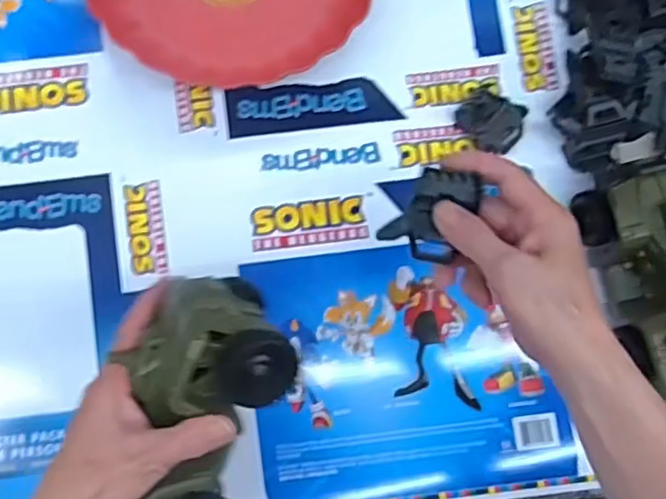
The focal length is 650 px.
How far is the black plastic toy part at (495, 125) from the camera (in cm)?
54.4
